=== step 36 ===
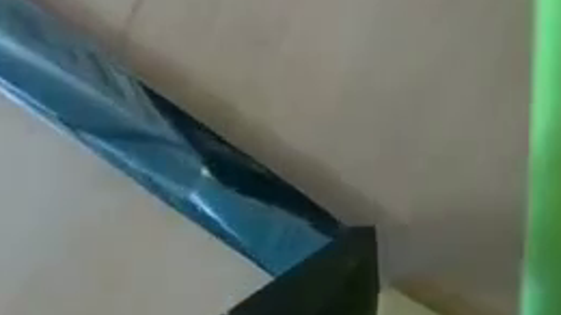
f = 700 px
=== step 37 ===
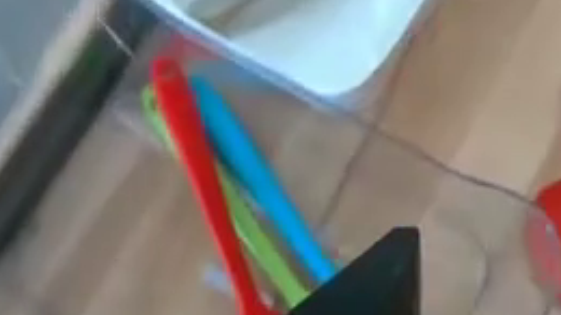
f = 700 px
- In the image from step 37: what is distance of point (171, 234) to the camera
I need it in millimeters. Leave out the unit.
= 398
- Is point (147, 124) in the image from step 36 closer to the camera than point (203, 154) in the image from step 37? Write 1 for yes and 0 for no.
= 1
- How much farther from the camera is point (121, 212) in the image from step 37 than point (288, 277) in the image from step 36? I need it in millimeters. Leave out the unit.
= 315
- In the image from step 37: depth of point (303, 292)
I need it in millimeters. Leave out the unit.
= 372
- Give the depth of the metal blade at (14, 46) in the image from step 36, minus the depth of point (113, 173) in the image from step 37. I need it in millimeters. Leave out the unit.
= -290
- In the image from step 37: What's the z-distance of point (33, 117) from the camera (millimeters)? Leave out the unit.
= 403
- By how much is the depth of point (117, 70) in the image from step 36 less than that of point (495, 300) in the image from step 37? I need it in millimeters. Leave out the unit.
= 250
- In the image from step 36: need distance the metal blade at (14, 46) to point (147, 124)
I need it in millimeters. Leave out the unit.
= 23
